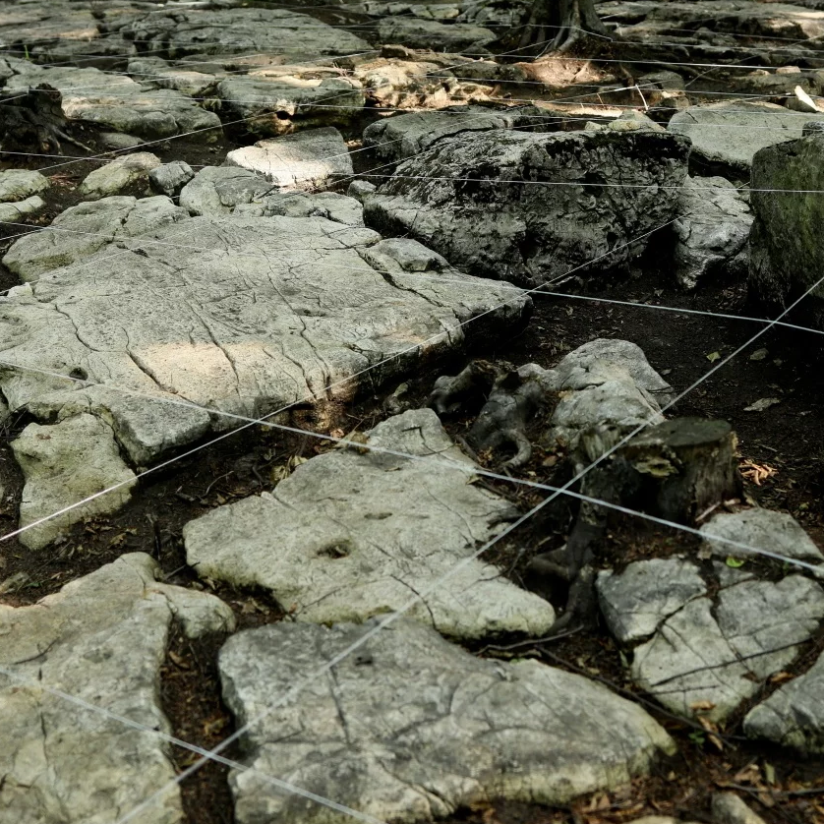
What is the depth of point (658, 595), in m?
2.791
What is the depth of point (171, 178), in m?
6.254
